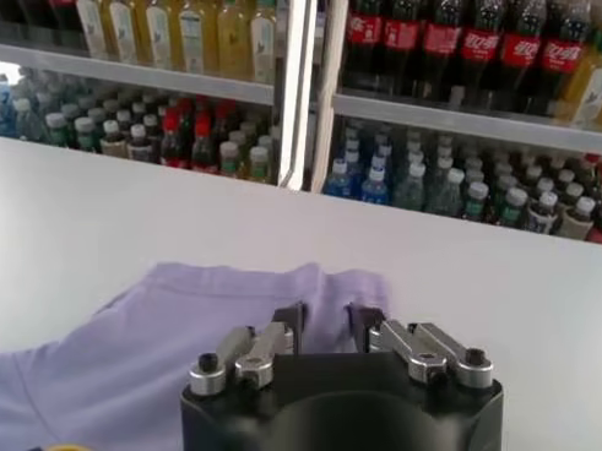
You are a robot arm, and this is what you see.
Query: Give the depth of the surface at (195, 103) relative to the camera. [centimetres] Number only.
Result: 92.2
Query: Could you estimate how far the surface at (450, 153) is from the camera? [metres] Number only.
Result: 0.849
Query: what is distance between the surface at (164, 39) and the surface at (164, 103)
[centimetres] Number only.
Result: 18.3
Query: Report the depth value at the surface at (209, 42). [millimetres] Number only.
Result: 799
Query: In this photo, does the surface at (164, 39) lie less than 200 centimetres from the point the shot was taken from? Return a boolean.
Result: true
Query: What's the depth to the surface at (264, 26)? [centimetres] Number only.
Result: 77.2
